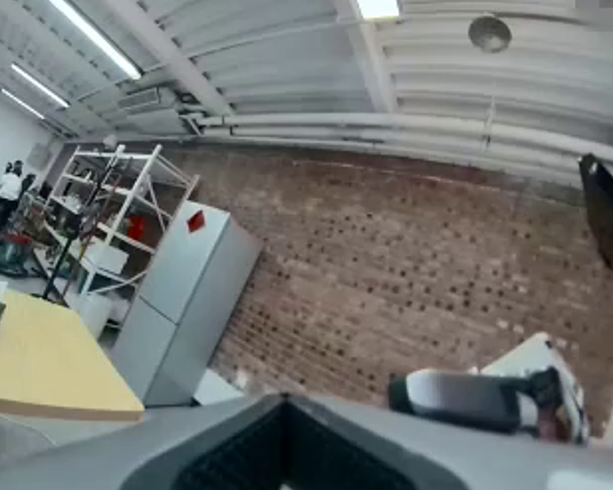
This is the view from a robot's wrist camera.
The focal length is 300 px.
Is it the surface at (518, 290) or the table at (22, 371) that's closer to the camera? The table at (22, 371).
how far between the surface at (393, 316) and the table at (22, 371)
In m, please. 1.83 m.
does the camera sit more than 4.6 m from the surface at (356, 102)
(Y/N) N.
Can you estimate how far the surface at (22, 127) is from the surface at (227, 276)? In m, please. 5.78 m.
